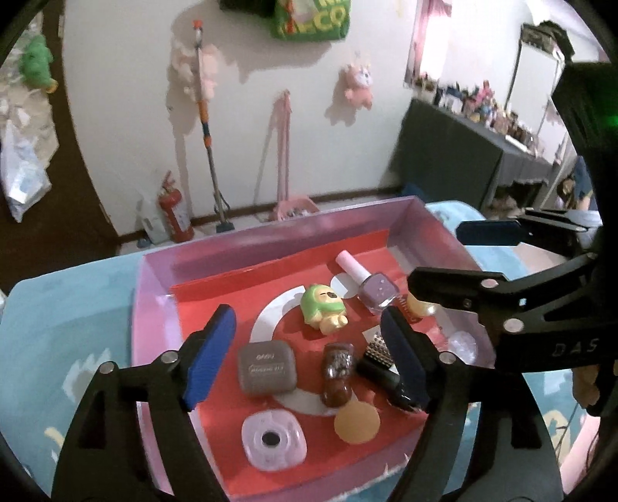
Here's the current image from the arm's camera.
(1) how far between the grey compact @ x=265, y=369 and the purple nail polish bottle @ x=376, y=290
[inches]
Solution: 5.2 inches
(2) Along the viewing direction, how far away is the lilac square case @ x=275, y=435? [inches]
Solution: 5.1 inches
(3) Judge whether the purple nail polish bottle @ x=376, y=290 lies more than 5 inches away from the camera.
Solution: yep
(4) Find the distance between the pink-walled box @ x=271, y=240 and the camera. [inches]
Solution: 9.1 inches
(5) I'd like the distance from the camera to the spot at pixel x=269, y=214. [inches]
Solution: 55.1 inches
